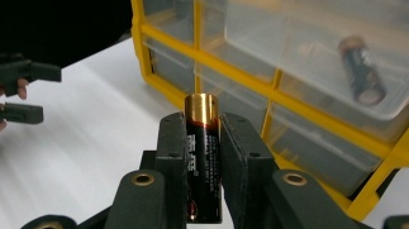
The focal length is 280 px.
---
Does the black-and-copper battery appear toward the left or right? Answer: right
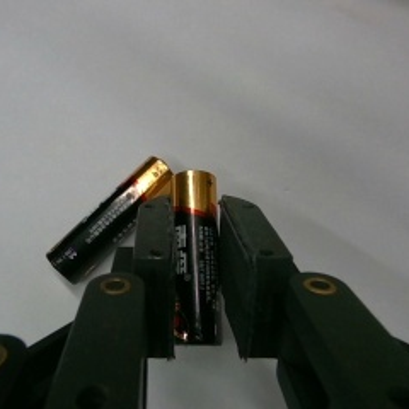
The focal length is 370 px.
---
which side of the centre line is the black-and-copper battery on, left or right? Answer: left
